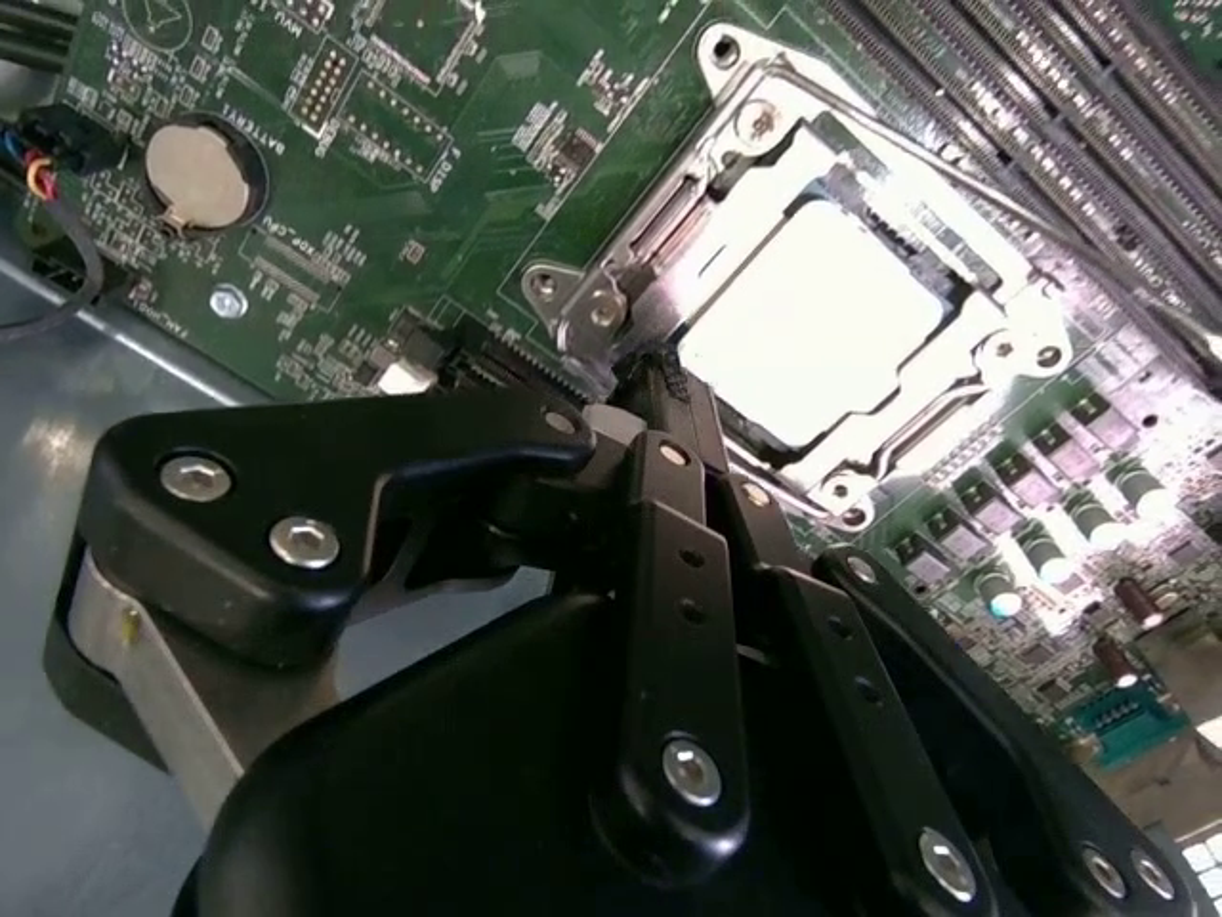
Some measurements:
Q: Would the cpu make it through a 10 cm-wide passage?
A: Yes
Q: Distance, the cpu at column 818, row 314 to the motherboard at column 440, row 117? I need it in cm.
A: 8.4 cm
